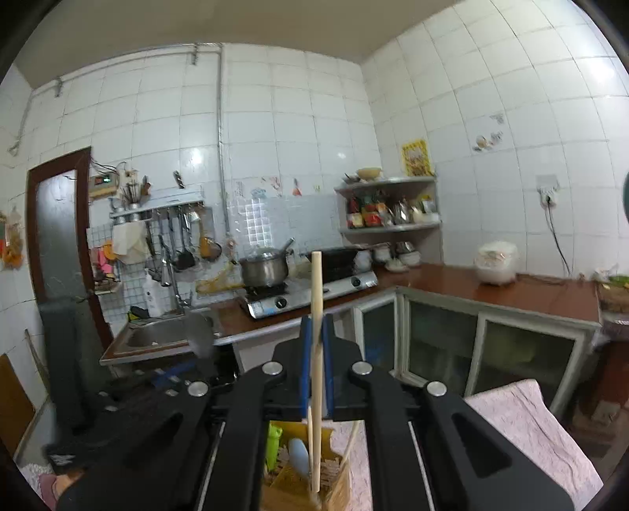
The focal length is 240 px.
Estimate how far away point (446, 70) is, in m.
1.124
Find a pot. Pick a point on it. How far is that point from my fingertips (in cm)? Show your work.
Where the fingertips would meet: at (317, 325), depth: about 12.9 cm
Pot: at (265, 268), depth: about 112.7 cm
Forward = object depth - fingertip depth = 112.7 - 12.9 = 99.8 cm
Right of the fingertips: about -23.6 cm
Down from the fingertips: about 1.3 cm
Distance = sqrt(forward^2 + right^2 + down^2) = sqrt(99.8^2 + (-23.6)^2 + 1.3^2) = 102.6 cm
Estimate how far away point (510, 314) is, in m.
0.708
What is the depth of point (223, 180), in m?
1.349
